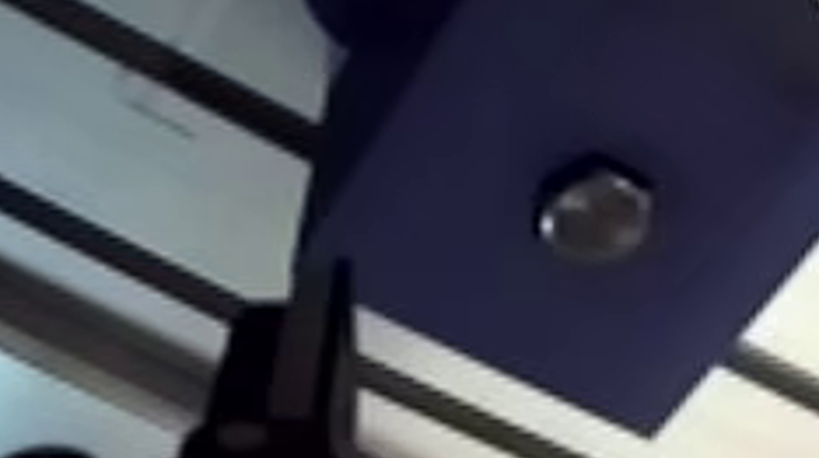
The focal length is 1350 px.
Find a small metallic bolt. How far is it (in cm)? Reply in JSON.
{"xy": [600, 197], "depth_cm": 21.5}
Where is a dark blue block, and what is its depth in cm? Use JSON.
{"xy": [575, 33], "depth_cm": 20.5}
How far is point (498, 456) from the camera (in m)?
0.337
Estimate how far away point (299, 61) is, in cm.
28.5
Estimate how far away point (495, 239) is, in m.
0.221
